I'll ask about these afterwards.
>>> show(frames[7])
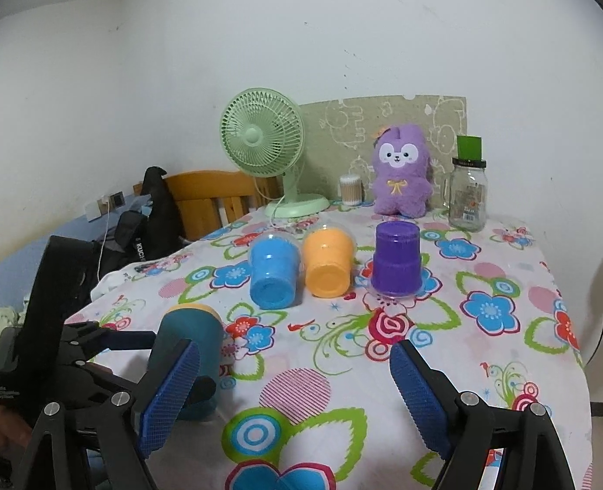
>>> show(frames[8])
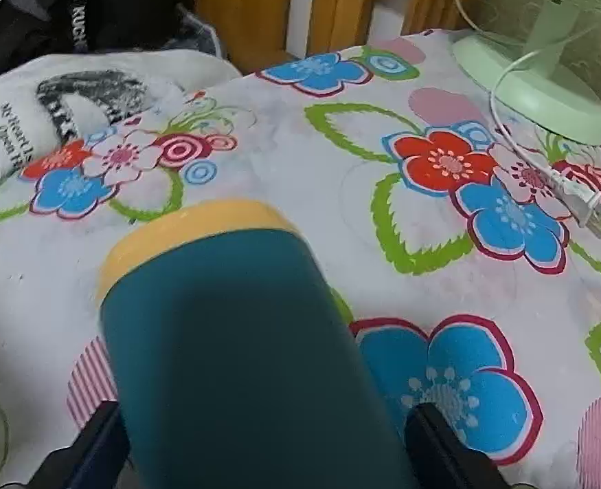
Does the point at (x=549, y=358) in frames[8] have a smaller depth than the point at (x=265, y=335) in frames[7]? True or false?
true
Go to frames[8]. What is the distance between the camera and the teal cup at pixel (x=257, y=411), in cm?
approx. 8.0 centimetres
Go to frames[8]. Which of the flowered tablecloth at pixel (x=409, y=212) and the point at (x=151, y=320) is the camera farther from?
the flowered tablecloth at pixel (x=409, y=212)
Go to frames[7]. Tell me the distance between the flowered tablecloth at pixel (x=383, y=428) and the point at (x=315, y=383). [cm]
approx. 7.4 centimetres
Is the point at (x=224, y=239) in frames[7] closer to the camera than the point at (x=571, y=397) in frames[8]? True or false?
false
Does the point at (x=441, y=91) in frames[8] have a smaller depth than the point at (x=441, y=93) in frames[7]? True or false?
true
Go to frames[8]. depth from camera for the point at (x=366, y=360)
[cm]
approx. 15.2 centimetres
